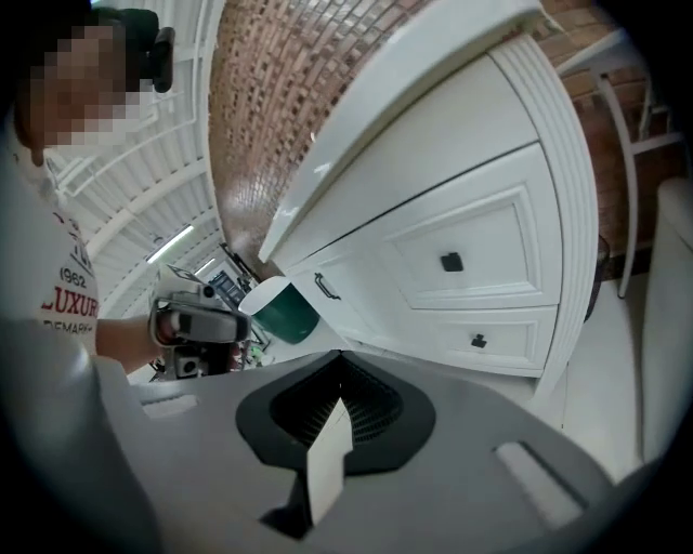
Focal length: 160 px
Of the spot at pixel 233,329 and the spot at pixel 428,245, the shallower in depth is the spot at pixel 233,329.
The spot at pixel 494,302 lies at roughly 0.214 metres from the camera.
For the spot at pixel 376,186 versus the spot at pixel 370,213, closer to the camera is the spot at pixel 376,186.
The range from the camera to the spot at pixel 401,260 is 0.300 metres.
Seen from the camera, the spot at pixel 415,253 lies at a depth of 0.269 metres.
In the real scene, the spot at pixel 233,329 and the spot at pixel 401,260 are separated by 0.281 metres, point to point.
